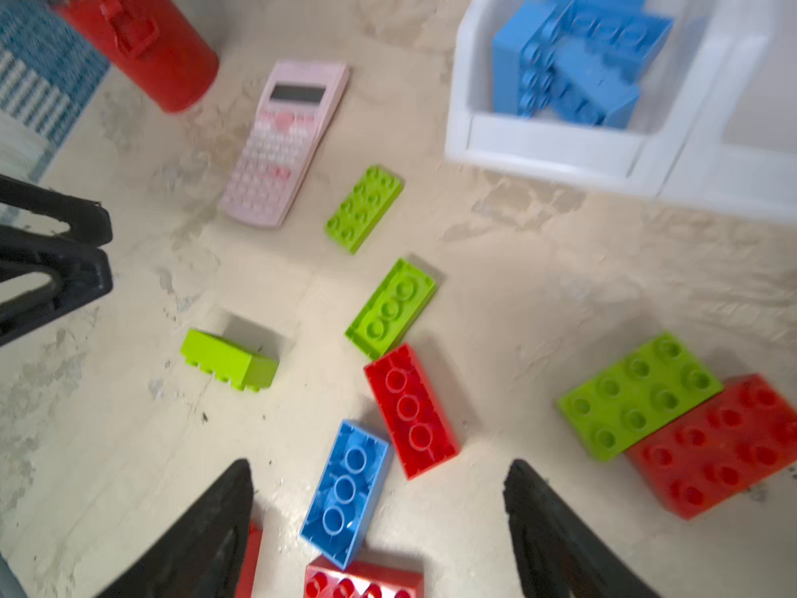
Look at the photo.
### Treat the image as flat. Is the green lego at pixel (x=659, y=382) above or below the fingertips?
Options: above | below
above

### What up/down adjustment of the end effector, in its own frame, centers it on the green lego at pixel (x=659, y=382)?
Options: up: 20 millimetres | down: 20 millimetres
down: 20 millimetres

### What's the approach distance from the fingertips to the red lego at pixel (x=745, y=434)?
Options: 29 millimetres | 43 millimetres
43 millimetres

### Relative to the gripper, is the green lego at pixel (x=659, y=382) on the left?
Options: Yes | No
No

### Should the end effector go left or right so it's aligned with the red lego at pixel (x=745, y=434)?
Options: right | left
right

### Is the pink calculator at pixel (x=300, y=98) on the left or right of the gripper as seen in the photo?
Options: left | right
left

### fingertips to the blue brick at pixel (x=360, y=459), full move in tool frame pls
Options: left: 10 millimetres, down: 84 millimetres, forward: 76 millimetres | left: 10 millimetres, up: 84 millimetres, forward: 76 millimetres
left: 10 millimetres, down: 84 millimetres, forward: 76 millimetres

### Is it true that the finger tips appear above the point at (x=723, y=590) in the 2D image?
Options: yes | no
yes

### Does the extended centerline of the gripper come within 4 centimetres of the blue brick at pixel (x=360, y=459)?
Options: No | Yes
No

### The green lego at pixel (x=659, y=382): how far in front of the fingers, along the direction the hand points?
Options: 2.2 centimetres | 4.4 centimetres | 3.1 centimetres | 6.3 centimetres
6.3 centimetres

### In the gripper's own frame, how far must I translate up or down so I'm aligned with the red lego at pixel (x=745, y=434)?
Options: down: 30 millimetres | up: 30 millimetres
down: 30 millimetres

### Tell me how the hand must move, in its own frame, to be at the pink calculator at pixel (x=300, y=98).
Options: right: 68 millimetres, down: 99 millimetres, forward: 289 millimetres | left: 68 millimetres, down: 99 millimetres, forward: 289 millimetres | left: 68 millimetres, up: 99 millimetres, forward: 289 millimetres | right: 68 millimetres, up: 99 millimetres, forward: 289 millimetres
left: 68 millimetres, up: 99 millimetres, forward: 289 millimetres

